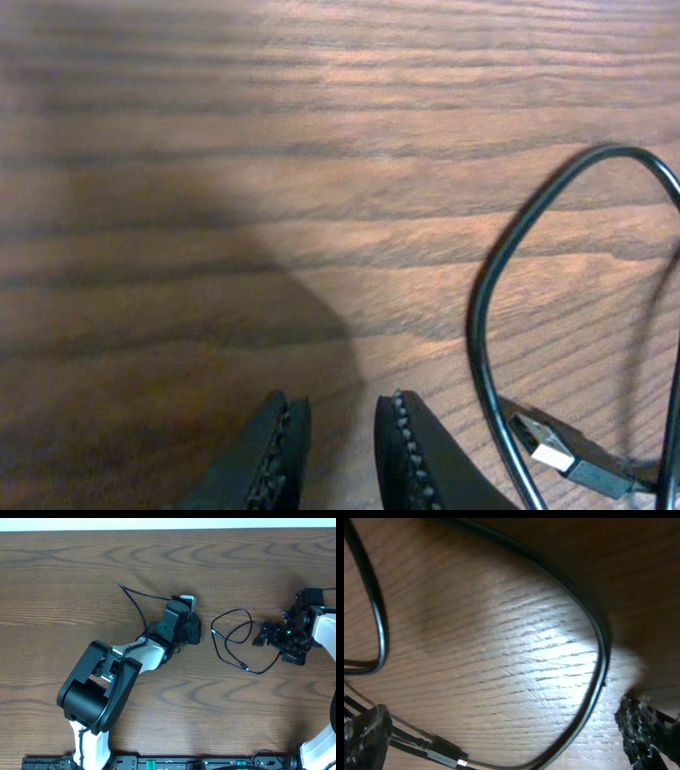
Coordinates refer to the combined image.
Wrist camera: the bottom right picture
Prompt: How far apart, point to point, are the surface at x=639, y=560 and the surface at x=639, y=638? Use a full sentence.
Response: Taking depth into account, the surface at x=639, y=560 and the surface at x=639, y=638 are 2.7 centimetres apart.

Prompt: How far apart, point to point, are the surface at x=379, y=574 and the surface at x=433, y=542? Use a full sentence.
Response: Taking depth into account, the surface at x=379, y=574 and the surface at x=433, y=542 are 3.3 centimetres apart.

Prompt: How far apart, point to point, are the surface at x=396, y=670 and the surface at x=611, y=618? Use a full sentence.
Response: Taking depth into account, the surface at x=396, y=670 and the surface at x=611, y=618 are 11.2 centimetres apart.

